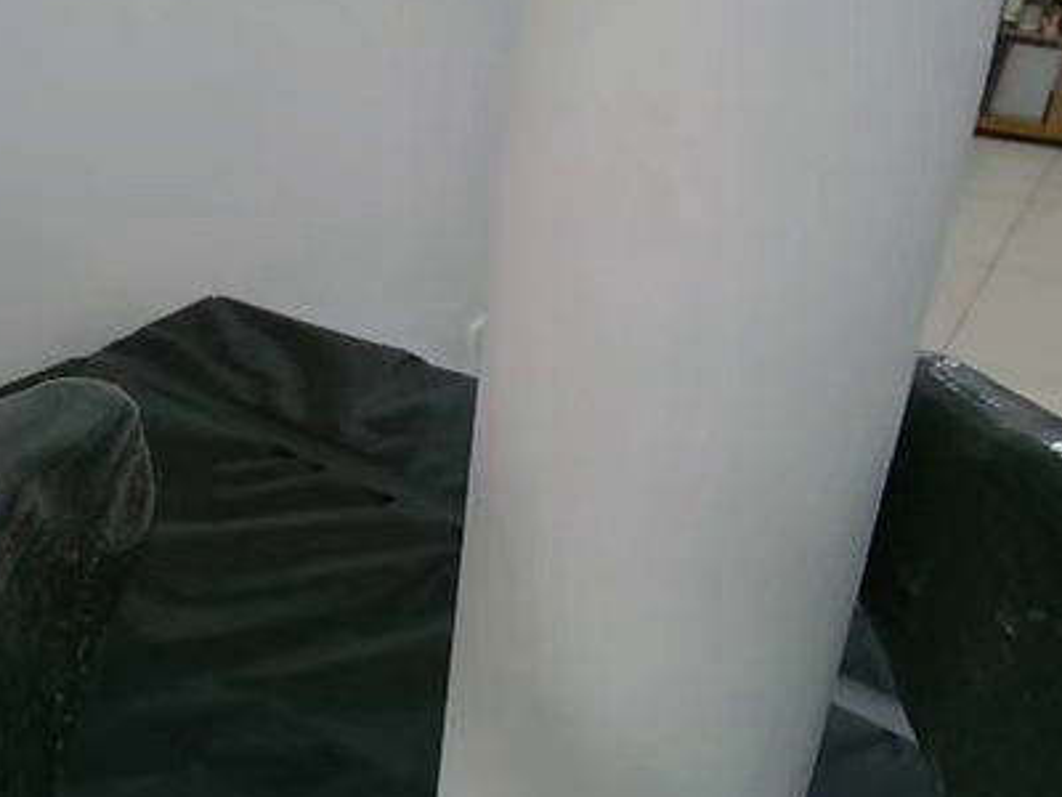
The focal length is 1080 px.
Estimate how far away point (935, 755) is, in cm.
8.1
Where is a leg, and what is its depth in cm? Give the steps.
Position in the image: (702, 375)
Opposite edges: (487, 319), (915, 362)
Size in the image = √((915 − 487)² + (362 − 319)²) = 430 px
Actual size ≈ 3.1 cm
Distance = focal length × actual size ÷ size in the image = 1080 × 3.1 ÷ 430 = 7.8 cm
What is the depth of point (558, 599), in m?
0.08
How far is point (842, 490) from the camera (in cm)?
7.6
